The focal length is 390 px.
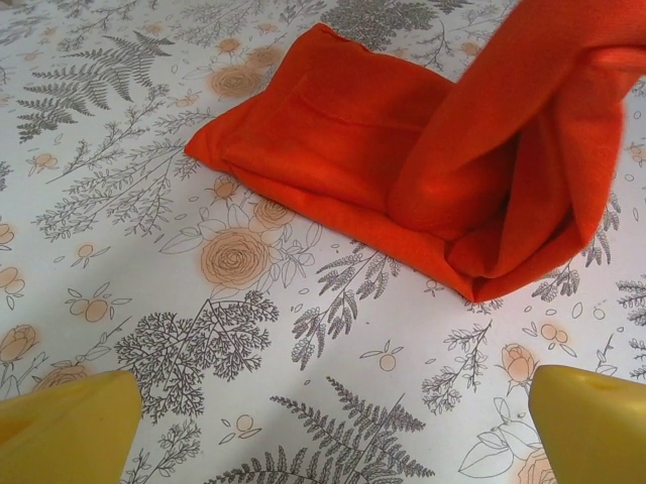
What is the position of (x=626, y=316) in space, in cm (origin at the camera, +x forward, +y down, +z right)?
(20.9, 4.0, 16.1)

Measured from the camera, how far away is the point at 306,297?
0.21 metres

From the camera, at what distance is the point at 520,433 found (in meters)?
0.18

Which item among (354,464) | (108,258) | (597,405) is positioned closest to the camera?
(597,405)

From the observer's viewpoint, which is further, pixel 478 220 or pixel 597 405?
pixel 478 220

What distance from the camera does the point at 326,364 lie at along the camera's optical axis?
0.19 m

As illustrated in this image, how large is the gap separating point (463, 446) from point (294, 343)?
9.1 centimetres

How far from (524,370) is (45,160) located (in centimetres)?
32.7

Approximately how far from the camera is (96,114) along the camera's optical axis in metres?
0.30

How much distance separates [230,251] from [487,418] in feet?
0.52

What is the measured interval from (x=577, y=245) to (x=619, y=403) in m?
0.10

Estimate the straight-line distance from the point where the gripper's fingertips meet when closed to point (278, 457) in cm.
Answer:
10.1

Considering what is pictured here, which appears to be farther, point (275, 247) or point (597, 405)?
point (275, 247)

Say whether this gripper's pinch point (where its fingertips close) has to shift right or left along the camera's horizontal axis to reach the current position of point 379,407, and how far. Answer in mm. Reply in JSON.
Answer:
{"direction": "right", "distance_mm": 23}

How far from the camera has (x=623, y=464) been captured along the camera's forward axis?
6.6 centimetres

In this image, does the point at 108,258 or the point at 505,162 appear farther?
the point at 108,258

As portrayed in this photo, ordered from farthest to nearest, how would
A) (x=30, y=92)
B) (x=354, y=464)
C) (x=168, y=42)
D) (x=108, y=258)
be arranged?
(x=168, y=42)
(x=30, y=92)
(x=108, y=258)
(x=354, y=464)

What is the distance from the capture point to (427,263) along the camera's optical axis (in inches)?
8.62

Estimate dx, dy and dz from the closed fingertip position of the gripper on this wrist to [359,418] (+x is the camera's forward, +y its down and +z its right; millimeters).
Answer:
(86, 47, 14)

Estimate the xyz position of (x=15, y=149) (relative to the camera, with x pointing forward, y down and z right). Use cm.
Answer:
(27.7, -6.6, -22.1)

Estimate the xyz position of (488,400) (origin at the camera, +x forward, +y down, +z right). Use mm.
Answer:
(185, 75, 76)

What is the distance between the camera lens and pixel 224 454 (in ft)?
0.56

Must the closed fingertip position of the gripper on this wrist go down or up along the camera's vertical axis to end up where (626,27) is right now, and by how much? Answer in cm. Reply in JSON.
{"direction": "up", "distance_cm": 9.0}

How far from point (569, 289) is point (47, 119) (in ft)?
1.23

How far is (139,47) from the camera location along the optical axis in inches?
13.88

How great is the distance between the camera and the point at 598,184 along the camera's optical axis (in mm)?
133

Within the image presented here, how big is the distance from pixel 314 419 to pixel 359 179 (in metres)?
0.14
